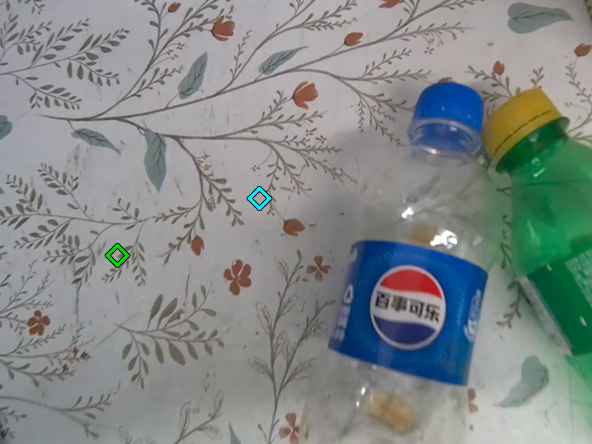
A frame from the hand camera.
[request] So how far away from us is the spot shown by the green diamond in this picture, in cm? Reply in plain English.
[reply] From the lens, the spot shown by the green diamond is about 24.5 cm away.
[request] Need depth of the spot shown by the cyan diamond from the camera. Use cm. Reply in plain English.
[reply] The distance from the camera to the spot shown by the cyan diamond is 22.6 cm.
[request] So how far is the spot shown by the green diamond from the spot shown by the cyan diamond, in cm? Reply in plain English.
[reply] The distance of the spot shown by the green diamond from the spot shown by the cyan diamond is about 9.2 cm.
